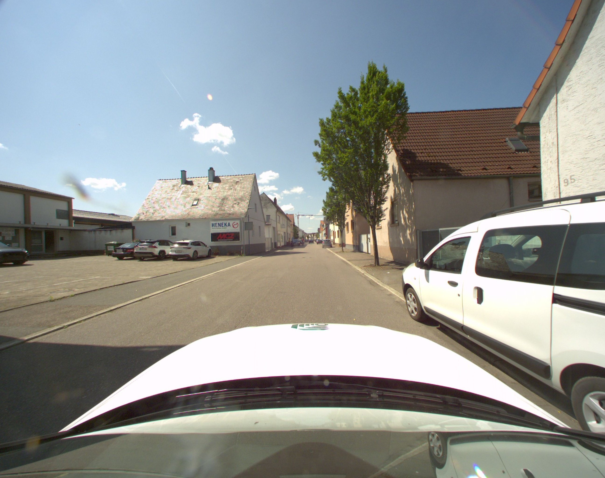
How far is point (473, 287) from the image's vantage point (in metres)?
2.63

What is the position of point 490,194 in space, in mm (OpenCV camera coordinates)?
(8670, -2034, 10684)

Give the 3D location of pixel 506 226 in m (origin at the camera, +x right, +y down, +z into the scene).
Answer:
(2.04, -0.11, 2.31)

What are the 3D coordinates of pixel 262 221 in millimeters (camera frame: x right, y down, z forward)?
(-5882, -2085, 29733)

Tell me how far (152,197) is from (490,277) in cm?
3125

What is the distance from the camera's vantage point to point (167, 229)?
23519mm

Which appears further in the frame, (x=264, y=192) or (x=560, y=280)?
(x=264, y=192)

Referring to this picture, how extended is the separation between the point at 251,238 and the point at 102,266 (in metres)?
12.7

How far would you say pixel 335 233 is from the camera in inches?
1799

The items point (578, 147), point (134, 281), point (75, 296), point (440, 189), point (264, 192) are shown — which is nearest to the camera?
point (578, 147)

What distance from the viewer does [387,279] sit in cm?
797

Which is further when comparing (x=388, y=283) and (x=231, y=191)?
(x=231, y=191)

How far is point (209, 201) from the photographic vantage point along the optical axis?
24810mm

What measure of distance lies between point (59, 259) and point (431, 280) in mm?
27509

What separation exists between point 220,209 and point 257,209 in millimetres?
4734

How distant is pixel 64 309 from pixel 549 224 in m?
8.69

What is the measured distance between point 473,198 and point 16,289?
18.3 metres

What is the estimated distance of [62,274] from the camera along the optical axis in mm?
11014

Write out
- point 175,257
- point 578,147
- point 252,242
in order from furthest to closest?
point 252,242 → point 175,257 → point 578,147

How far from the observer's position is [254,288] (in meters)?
7.22

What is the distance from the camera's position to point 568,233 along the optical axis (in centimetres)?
176

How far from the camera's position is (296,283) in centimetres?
761
